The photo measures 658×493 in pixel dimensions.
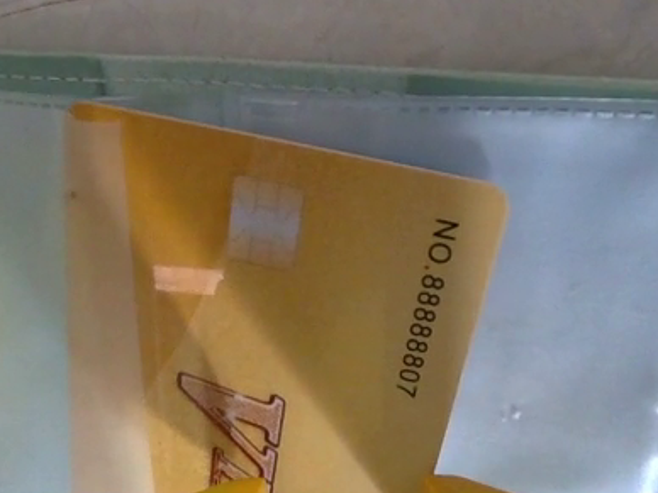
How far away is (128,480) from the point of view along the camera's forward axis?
107 mm

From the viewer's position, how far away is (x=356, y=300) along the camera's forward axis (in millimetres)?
84

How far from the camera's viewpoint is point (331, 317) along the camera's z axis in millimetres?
85

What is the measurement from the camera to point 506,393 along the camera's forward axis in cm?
8.8

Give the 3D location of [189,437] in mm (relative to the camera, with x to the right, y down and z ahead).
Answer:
(-21, 29, 99)

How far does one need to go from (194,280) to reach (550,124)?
0.050m

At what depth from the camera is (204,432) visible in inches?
3.86

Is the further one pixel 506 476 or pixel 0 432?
pixel 0 432

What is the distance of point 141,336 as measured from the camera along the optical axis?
97 millimetres

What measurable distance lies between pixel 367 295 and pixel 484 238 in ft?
0.053

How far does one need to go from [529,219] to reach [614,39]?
0.023 metres

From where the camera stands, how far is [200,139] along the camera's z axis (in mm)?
84

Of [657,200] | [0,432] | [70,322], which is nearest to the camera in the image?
[657,200]

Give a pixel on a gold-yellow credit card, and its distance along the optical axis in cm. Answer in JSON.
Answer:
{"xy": [287, 346], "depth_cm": 8.9}

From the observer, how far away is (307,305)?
0.086m

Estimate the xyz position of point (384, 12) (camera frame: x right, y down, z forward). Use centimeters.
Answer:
(0.7, -2.9, 8.3)

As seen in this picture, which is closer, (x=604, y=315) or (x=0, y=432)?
(x=604, y=315)
